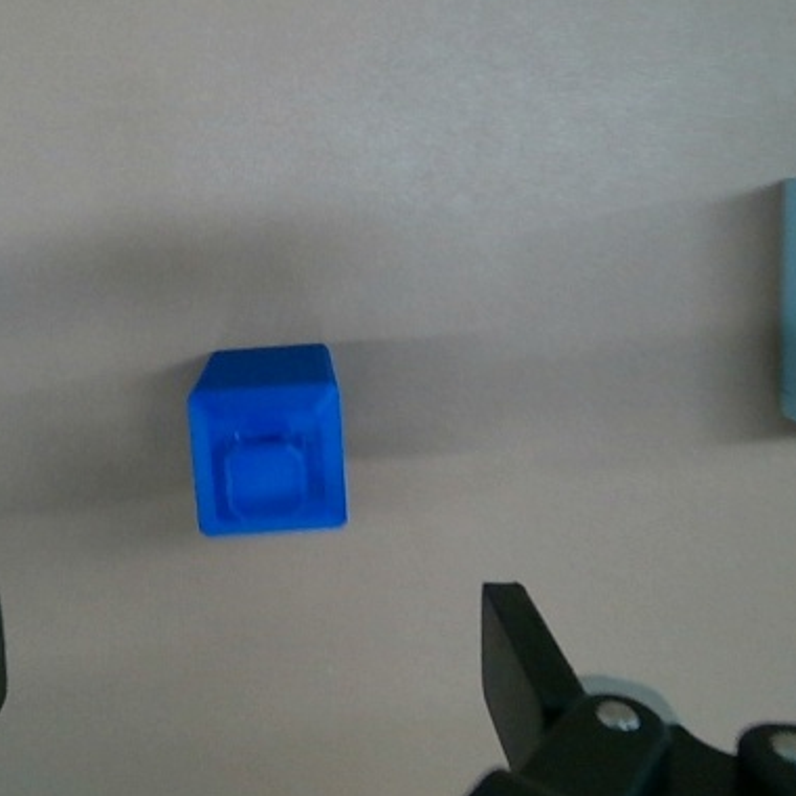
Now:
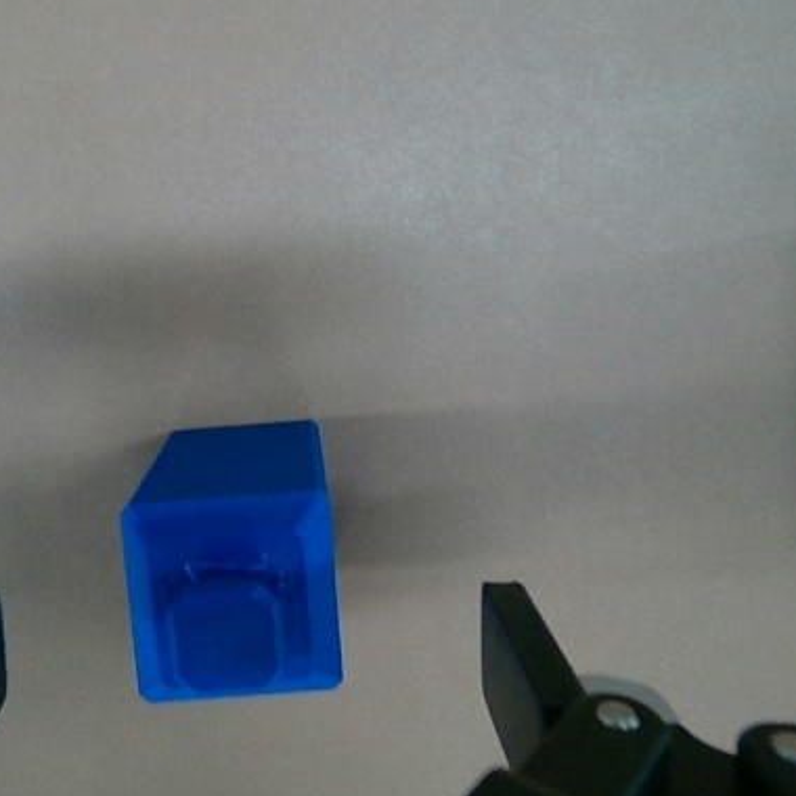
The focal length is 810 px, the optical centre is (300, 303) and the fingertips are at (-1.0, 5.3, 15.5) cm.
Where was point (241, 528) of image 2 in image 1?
[275, 410]
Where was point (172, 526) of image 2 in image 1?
[226, 406]
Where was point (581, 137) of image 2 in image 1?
[537, 123]
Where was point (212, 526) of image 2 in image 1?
[254, 408]
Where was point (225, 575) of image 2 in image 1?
[263, 440]
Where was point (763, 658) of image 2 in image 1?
[668, 534]
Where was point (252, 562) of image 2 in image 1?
[283, 432]
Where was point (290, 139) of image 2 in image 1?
[308, 122]
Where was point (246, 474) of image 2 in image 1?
[277, 374]
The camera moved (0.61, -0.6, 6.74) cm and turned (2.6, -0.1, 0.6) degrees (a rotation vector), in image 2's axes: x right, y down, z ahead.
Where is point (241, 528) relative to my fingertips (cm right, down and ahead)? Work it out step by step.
Match in image 1: (275, 410)
Lens distortion: small
Corrected for the turn = (275, 410) rotated by (-2.6, 0.1, -0.6) degrees = (278, 448)
Disparity in y = 448 - 528 = -80 px
Pixels from centre = 448 - 303 = 145 px
Depth = (focal length * move down - pixels from centre * move ahead) / disparity = (810 * (-0.6) - 145 * 6.74) / (-80) = (-486 - 977.3) / (-80) = -1463.3 / (-80) = 18.3 cm
Right of the camera = (x - centre x) * depth / focal length = (241 - 300) * 18.3 / 810 = -1.3 cm
Down from the camera = (y - centre y) * depth / focal length = (528 - 303) * 18.3 / 810 = 5.1 cm
From the fingertips = (right, down, depth) - fingertips = (-1.3, 5.1, 18.3) - (-1.0, 5.3, 15.5) = (-0.3, -0.2, 2.8) cm
Between the fingers? no
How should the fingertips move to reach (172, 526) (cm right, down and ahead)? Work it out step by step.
Match in image 1: (226, 406)
Lens distortion: small
Corrected for the turn = (226, 406) rotated by (-2.6, 0.1, -0.6) degrees = (228, 444)
Disparity in y = 444 - 526 = -82 px
Pixels from centre = 444 - 303 = 141 px
Depth = (focal length * move down - pixels from centre * move ahead) / disparity = (810 * (-0.6) - 141 * 6.74) / (-82) = (-486 - 950.34) / (-82) = -1436.34 / (-82) = 17.5 cm
Right of the camera = (x - centre x) * depth / focal length = (172 - 300) * 17.5 / 810 = -2.8 cm
Down from the camera = (y - centre y) * depth / focal length = (526 - 303) * 17.5 / 810 = 4.8 cm
From the fingertips = (right, down, depth) - fingertips = (-2.8, 4.8, 17.5) - (-1.0, 5.3, 15.5) = (-1.8, -0.5, 2.0) cm
Between the fingers? no
